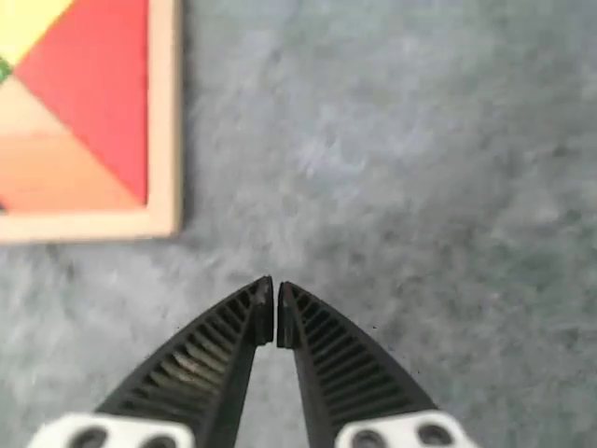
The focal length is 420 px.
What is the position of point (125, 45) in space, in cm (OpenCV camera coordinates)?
(-5.9, -6.1, 15.0)

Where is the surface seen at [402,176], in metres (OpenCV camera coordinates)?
(0.038, -0.015, 0.147)

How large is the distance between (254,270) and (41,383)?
0.296 ft

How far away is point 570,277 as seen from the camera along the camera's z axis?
140 mm

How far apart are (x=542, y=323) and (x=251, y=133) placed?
0.387 ft

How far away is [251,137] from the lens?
154mm

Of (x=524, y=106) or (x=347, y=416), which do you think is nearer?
(x=347, y=416)

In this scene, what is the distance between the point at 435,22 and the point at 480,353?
0.374 feet

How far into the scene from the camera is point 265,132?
0.154 meters

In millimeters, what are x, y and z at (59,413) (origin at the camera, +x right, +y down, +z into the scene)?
(-87, 72, 157)

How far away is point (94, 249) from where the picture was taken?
158mm

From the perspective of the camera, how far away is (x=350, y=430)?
7.5 cm

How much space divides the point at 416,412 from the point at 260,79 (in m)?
0.120

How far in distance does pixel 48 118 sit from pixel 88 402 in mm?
104

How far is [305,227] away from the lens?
0.150m

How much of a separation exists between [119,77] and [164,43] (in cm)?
2.0

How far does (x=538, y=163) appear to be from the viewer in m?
0.142

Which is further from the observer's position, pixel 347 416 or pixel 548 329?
pixel 548 329

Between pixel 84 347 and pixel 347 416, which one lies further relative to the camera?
pixel 84 347

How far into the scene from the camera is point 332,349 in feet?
0.320

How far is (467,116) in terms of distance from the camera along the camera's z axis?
14.6cm
